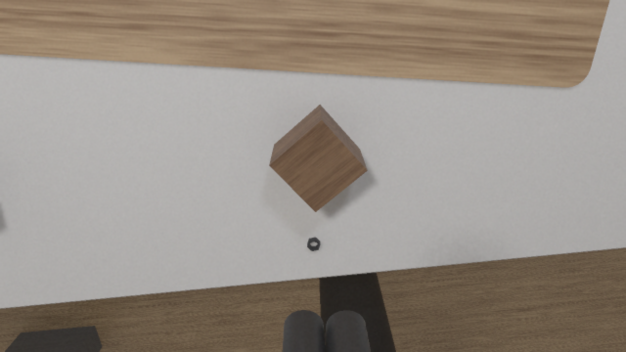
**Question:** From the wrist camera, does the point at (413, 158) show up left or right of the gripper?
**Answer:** Right.

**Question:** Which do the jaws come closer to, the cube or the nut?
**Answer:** The cube.

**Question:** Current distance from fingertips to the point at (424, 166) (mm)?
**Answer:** 211 millimeters.

